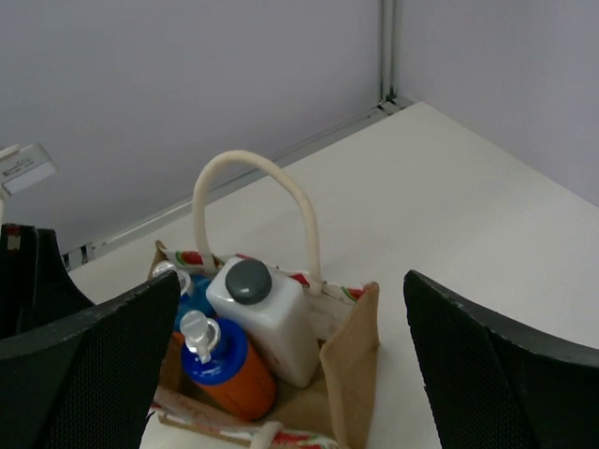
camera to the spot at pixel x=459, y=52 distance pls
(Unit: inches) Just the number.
22.3
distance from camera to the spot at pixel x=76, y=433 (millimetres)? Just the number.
79
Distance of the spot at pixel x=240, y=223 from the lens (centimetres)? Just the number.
56.8
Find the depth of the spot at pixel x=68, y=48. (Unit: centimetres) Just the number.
47.4
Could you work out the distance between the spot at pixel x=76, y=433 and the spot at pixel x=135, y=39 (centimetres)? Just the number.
55.2
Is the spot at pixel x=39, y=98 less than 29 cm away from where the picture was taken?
no
